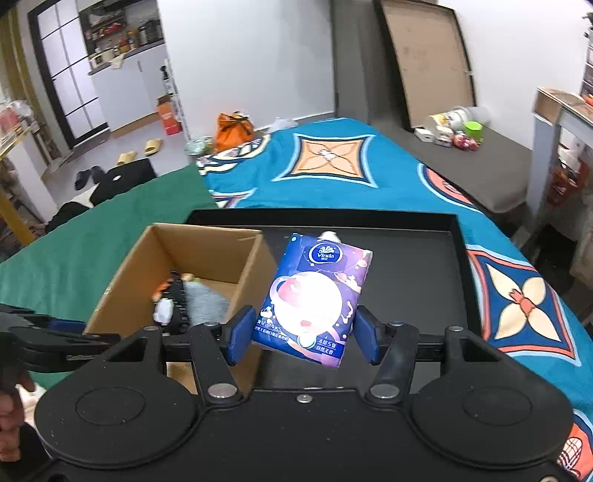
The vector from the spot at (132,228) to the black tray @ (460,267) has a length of 0.563 metres.
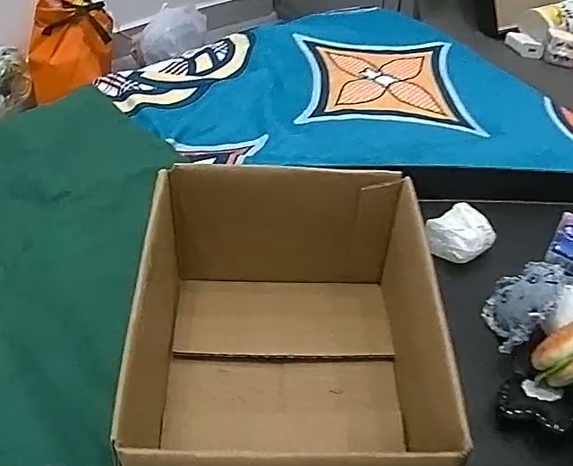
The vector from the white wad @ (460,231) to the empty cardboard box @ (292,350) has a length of 0.159 metres.
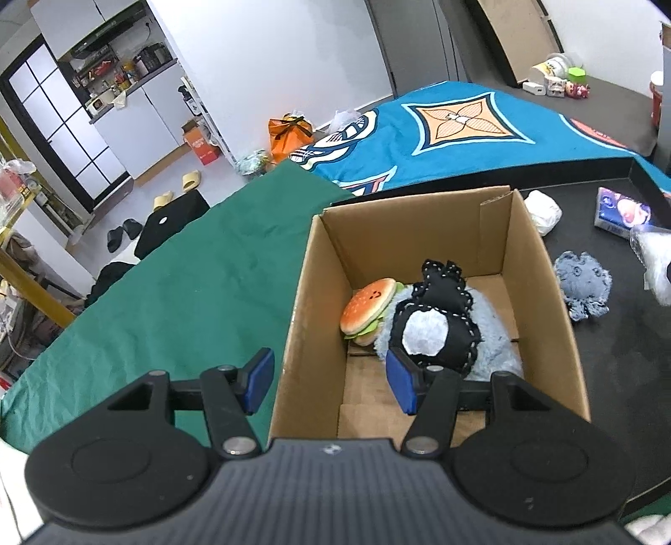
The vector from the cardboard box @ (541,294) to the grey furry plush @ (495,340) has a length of 0.041 metres.
